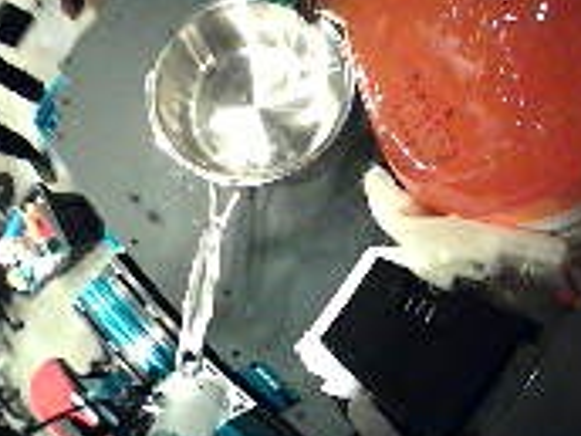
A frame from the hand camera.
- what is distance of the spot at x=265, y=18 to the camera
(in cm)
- 22.5 cm.
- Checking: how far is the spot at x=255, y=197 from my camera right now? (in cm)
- 29.9 cm.
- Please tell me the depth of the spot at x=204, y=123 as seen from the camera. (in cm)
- 27.9 cm.
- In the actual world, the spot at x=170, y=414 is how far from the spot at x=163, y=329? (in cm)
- 14.9 cm.
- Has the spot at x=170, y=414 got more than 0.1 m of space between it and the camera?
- Yes.
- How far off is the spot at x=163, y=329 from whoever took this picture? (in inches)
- 16.0 in.
